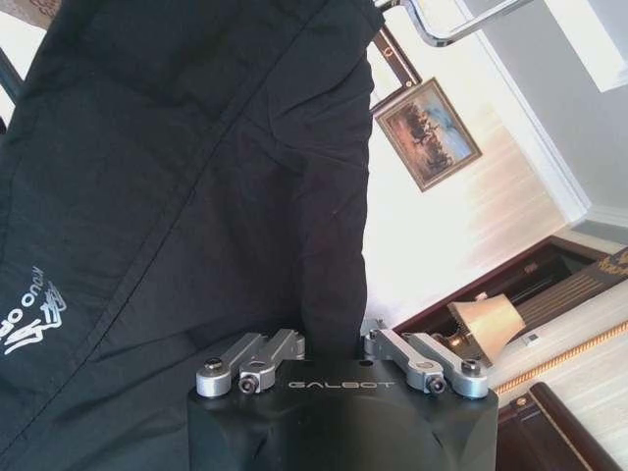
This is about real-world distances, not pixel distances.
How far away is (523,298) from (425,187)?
1328 mm

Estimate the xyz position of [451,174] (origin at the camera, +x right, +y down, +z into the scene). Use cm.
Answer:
(129.9, -58.6, 349.9)

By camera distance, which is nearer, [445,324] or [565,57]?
[565,57]

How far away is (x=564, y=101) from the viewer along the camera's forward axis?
279.0 cm

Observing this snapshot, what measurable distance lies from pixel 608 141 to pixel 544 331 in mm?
1405

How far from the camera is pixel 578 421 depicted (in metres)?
1.622

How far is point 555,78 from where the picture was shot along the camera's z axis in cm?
271.1

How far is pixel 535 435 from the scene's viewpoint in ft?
5.556

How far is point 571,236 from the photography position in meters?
3.208

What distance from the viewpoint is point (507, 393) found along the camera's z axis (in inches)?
81.85

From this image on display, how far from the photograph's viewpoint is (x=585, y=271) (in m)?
2.603

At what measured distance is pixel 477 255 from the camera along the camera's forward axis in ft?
11.802

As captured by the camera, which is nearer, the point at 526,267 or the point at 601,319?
the point at 601,319

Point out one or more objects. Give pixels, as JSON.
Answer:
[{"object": "hook", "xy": [446, 33]}]

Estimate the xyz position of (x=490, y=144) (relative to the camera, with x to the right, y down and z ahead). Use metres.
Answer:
(1.617, -0.838, 3.420)

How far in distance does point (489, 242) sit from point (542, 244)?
1.420 feet

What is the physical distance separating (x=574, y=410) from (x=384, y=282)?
2.103 metres
